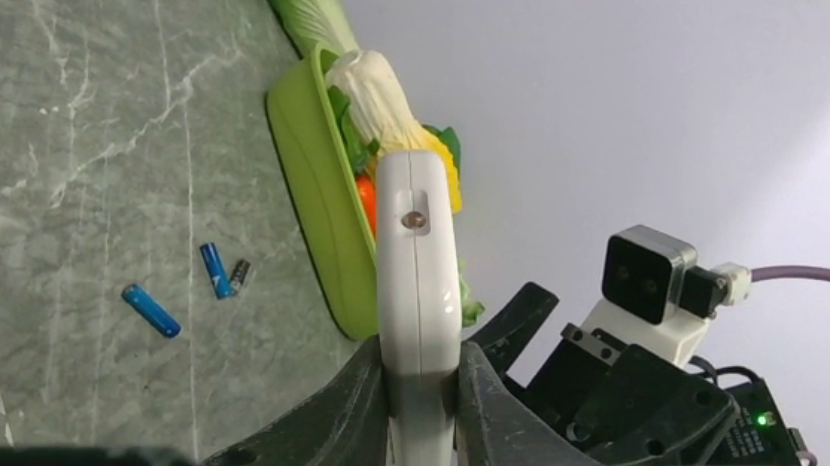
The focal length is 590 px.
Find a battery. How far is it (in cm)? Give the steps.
Location: (209, 253)
Edge pixels: (206, 243), (225, 296)
Apparent size = √((225 - 206)² + (296 - 243)²) = 56 px
Real size ≈ 4.3 cm
Depth = focal length · real size / apparent size = 590 · 4.3 / 56 = 45.3 cm
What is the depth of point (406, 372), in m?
0.122
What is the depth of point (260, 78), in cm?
64.4
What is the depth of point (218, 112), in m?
0.532
